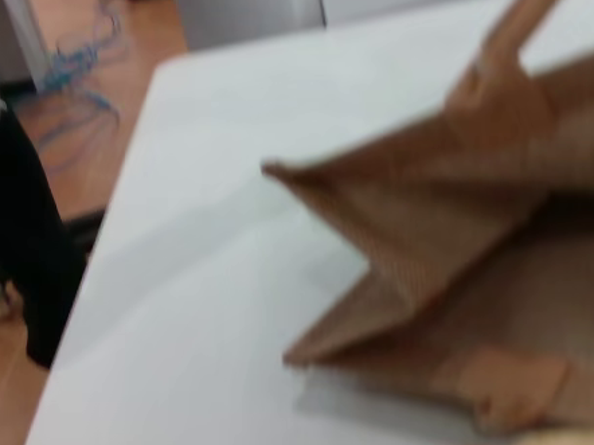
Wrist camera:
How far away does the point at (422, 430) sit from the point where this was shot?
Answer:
0.357 meters.
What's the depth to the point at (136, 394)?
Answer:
0.415 meters.
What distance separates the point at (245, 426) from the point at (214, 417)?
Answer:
0.018 meters.
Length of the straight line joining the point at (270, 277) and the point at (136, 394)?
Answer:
0.104 meters.
